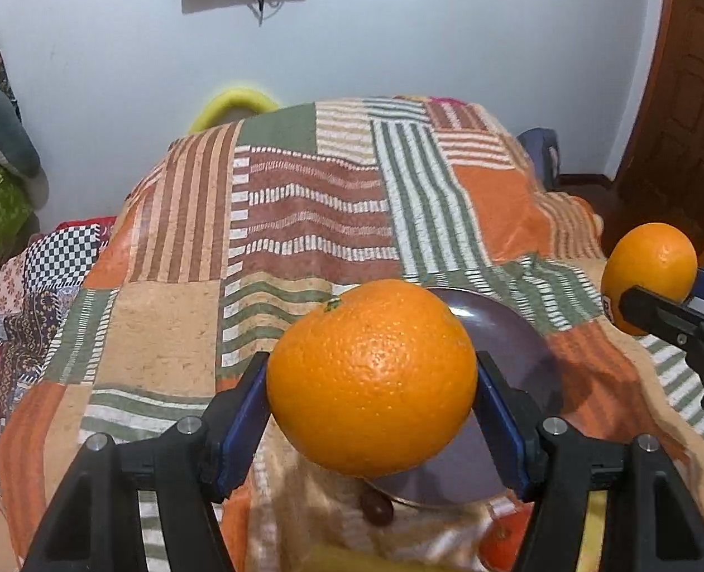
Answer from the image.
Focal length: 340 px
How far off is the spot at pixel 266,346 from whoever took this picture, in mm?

266 millimetres

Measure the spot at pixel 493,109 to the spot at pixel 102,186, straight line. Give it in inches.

66.0 inches

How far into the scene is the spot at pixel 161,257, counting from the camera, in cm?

33.6 centimetres

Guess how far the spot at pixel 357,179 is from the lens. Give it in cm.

43.5 centimetres

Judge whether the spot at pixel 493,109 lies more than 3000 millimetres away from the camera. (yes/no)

no

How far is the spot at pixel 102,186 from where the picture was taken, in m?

1.057 metres

